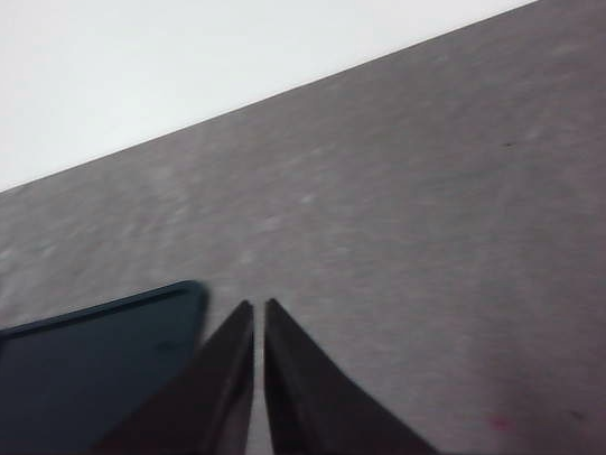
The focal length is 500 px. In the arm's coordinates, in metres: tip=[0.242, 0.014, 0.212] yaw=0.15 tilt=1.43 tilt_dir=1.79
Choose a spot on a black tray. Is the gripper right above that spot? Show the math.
Black tray: pixel (70, 378)
Going straight down, the gripper lands: below the image
Error right in the image ≈ -0.246 m
Error up in the image ≈ 0.195 m
Image right, in the arm's axes = (cos(yaw), sin(yaw)) = (cos(0.15), sin(0.15)) = (0.989, 0.149)
Image up, in the arm's axes = (-sin(yaw), cos(yaw)) = (-0.149, 0.989)
Move = error right · image right + error up · image up = -0.246 · (0.989, 0.149) + 0.195 · (-0.149, 0.989) = (-0.272, 0.156) m
Goal = tip + move = (0.242, 0.014) + (-0.272, 0.156) = (-0.030, 0.170) m
Length of the move = √((-0.272)² + 0.156²) = 0.314 m
Lined up (within 0.02 m)? 0.314 ≥ 0.02, so no
